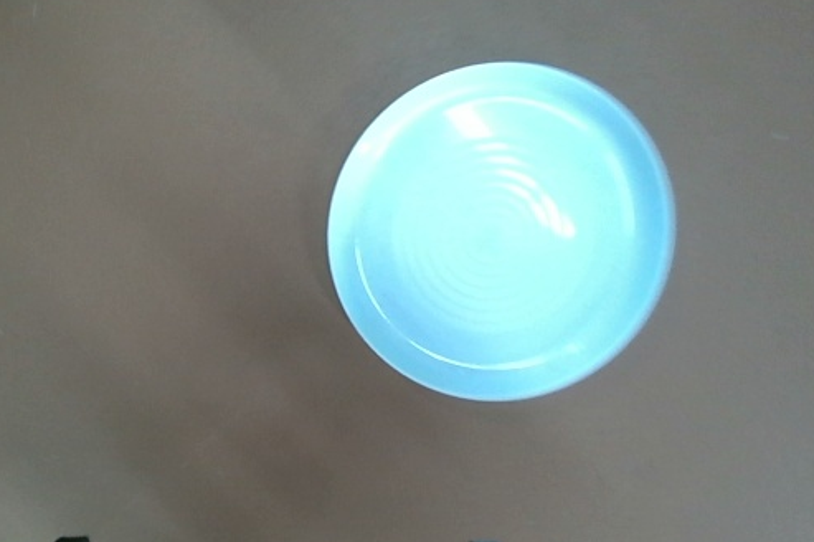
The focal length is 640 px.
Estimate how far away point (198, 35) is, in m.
0.37
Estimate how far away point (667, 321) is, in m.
0.36
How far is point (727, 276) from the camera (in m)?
0.35
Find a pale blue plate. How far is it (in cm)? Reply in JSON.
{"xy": [501, 223], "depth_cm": 36.5}
